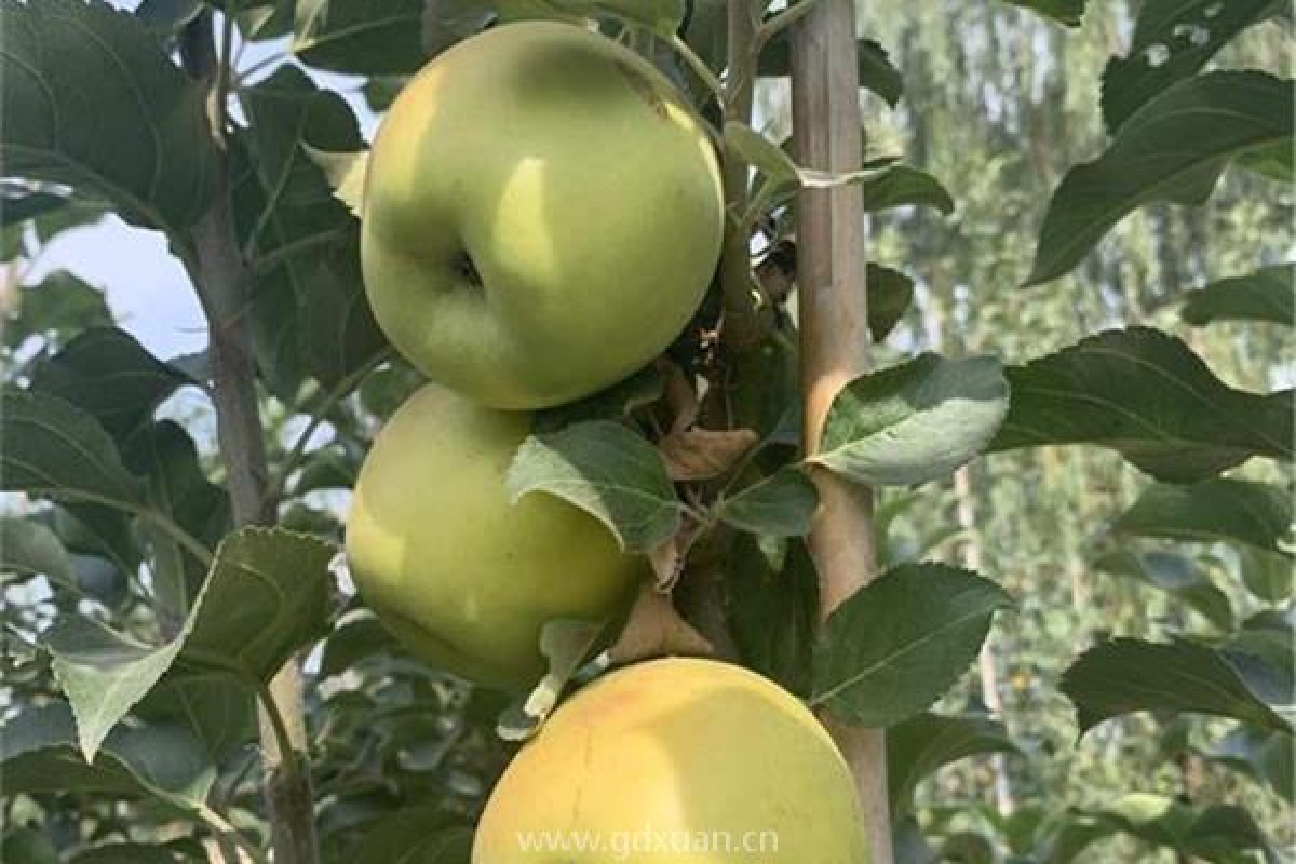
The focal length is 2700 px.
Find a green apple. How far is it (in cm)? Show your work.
Location: (538, 217)
Endpoints: (482, 402), (595, 35)
Size in the image = sqrt((595 - 482)**2 + (402 - 35)**2) = 384 px
Real size ~ 8.0 cm
Distance from the camera = focal length * real size / size in the image = 2700 * 8.0 / 384 = 56.2 cm
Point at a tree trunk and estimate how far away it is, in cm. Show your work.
Location: (247, 452)
Endpoints: (195, 24), (299, 860)
Size in the image = sqrt((299 - 195)**2 + (860 - 24)**2) = 842 px
Real size ~ 22.2 cm
Distance from the camera = focal length * real size / size in the image = 2700 * 22.2 / 842 = 71.2 cm
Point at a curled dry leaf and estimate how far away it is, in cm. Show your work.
Location: (657, 631)
Endpoints: (623, 629), (713, 646)
Size in the image = sqrt((713 - 623)**2 + (646 - 629)**2) = 92 px
Real size ~ 2.0 cm
Distance from the camera = focal length * real size / size in the image = 2700 * 2.0 / 92 = 58.7 cm
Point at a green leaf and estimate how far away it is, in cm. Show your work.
Location: (301, 236)
Endpoints: (288, 68), (322, 383)
Size in the image = sqrt((322 - 288)**2 + (383 - 68)**2) = 317 px
Real size ~ 8.9 cm
Distance from the camera = focal length * real size / size in the image = 2700 * 8.9 / 317 = 75.8 cm
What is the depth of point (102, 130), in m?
0.687
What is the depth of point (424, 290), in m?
0.584
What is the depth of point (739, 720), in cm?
54.4
